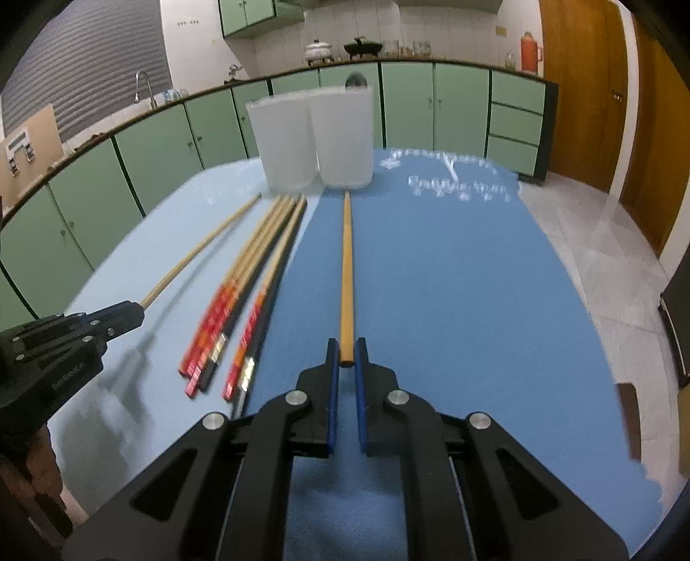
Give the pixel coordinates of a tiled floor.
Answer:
[603, 242]

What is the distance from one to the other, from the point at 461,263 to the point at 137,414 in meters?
0.268

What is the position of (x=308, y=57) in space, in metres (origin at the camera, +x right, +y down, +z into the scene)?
(-0.307, -1.841, 1.567)

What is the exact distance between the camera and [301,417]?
72 mm

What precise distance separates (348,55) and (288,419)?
2473 mm

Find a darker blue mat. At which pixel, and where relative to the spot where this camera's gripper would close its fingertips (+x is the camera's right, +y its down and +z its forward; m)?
[452, 281], offset (0.077, -0.037, 0.055)

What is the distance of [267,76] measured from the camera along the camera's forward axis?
1.605 m

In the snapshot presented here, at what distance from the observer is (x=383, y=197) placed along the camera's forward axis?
28.4 cm

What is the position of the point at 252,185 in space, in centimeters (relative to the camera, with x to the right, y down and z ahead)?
(-14.0, -14.4, 35.6)

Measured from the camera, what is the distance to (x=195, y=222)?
0.299 meters

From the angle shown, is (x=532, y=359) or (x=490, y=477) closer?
(x=490, y=477)

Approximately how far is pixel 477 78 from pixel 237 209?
1.716 m

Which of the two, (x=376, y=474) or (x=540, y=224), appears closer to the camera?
(x=376, y=474)

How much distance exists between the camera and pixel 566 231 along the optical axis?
103.5 cm

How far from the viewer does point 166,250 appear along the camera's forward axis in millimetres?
262

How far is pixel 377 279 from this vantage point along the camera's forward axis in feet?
0.633

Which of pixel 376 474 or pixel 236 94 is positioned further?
pixel 236 94

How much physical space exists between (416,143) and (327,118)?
1.687m

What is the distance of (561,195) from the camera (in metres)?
1.332
